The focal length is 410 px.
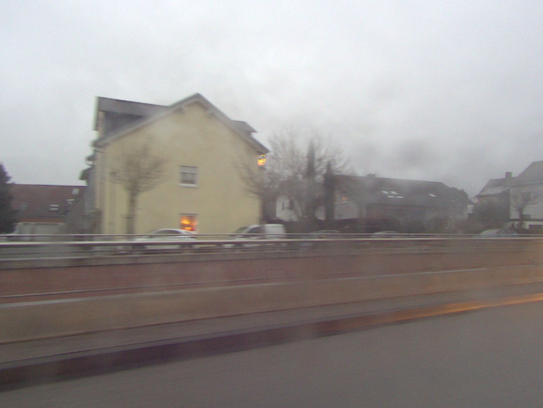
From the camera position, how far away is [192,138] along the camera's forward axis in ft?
82.9

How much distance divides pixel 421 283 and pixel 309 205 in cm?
2417

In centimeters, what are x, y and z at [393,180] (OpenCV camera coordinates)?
(1550, -287, 5368)

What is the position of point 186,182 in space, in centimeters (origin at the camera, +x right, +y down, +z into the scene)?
(-533, -130, 2496)

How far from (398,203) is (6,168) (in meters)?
46.1

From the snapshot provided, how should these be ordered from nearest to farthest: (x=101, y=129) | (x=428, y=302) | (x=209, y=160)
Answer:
(x=428, y=302)
(x=101, y=129)
(x=209, y=160)

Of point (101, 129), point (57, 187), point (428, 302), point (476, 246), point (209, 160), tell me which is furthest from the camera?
point (57, 187)

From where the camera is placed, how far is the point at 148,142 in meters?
23.8

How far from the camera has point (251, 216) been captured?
2721cm

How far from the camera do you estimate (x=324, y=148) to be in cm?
3477

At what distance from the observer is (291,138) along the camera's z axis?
110ft

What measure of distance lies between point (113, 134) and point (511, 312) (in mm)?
20851

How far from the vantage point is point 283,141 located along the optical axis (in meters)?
34.4

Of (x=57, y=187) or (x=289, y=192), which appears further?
(x=57, y=187)

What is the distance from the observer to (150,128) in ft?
78.3

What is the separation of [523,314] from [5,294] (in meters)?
12.4

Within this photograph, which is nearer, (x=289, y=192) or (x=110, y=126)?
(x=110, y=126)

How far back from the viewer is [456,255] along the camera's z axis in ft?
29.9

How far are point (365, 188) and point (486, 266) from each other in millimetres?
12310

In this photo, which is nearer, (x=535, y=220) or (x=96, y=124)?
(x=96, y=124)

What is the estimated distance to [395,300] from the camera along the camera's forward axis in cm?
719

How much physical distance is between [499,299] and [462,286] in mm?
729

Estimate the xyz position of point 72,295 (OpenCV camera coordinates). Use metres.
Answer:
(-6.15, 2.71, 11.99)
